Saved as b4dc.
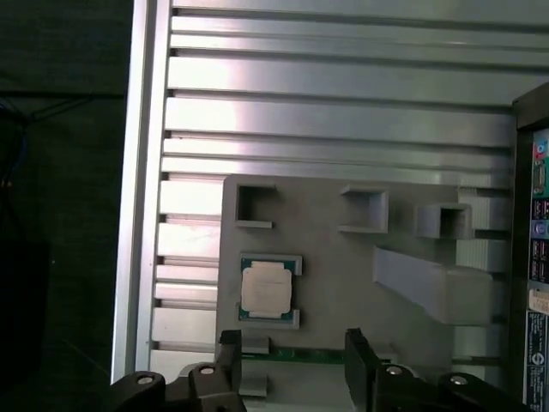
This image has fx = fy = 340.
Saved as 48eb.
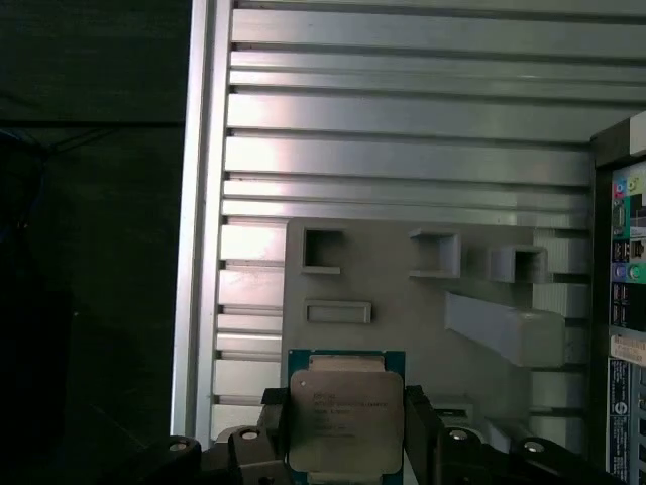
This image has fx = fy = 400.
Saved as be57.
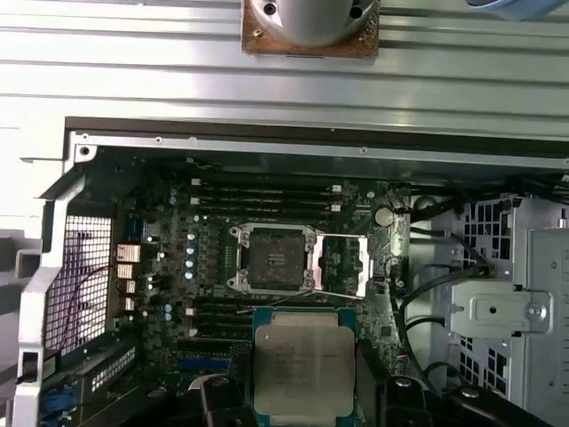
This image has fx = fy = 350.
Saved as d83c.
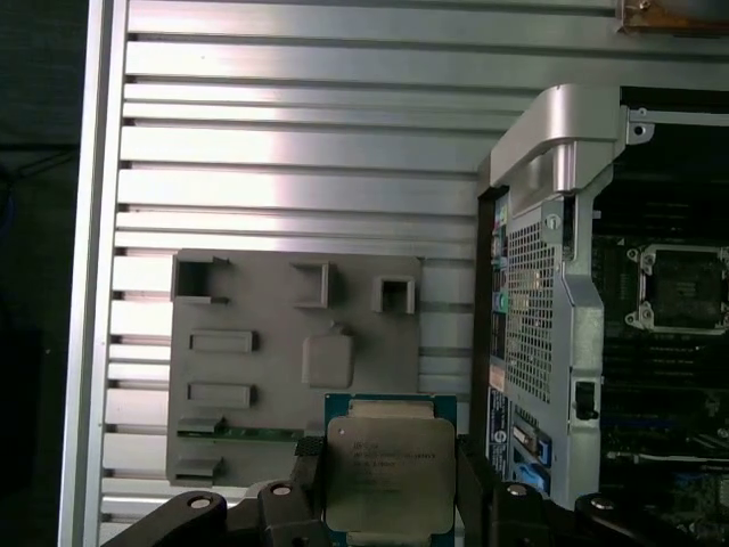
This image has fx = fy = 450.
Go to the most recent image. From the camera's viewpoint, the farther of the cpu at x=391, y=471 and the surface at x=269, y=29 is the surface at x=269, y=29.
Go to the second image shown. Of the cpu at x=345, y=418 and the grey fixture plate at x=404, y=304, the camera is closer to the cpu.
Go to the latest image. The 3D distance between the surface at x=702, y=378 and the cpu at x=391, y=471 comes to 365 millimeters.
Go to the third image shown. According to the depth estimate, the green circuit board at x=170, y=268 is 380 millimeters from the camera.
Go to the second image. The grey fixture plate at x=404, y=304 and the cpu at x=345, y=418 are 210 millimeters apart.
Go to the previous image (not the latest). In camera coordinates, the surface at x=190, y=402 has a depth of 106 millimeters.
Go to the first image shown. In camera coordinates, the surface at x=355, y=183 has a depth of 317 millimeters.
